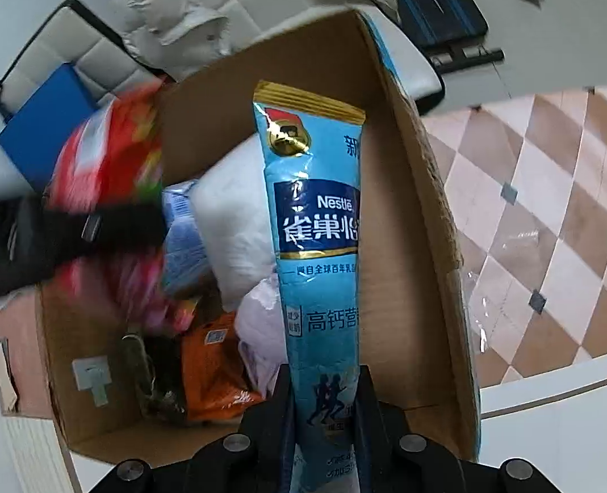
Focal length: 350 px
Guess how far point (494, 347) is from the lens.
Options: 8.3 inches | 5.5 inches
8.3 inches
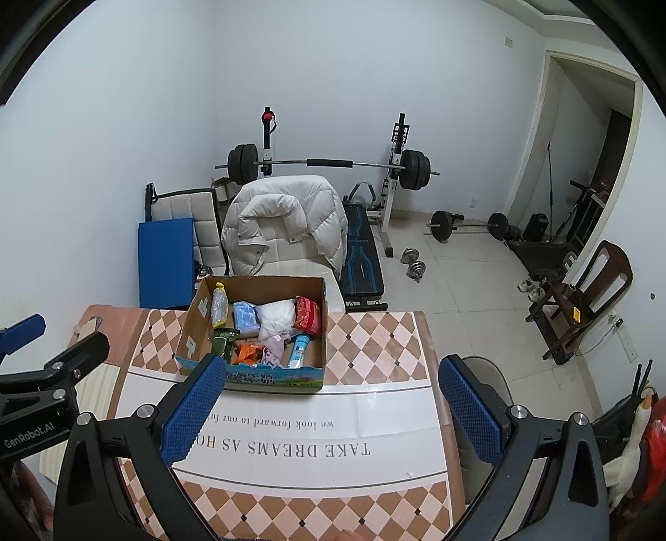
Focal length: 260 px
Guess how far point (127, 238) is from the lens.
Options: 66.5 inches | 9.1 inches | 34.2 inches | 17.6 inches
34.2 inches
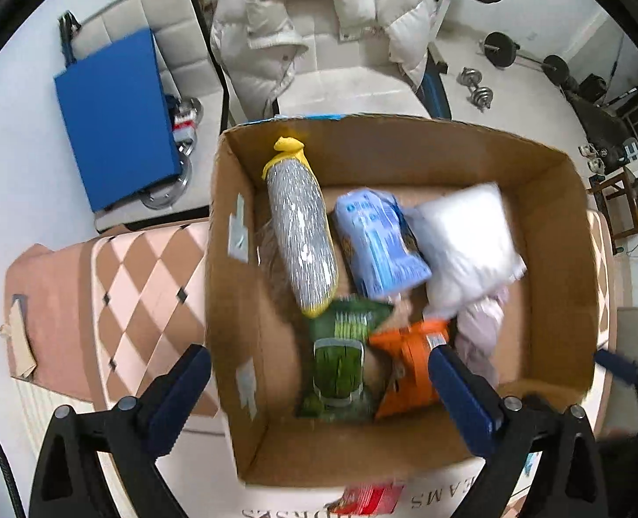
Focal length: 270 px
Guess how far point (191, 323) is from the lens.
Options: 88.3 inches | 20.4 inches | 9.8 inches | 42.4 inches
9.8 inches
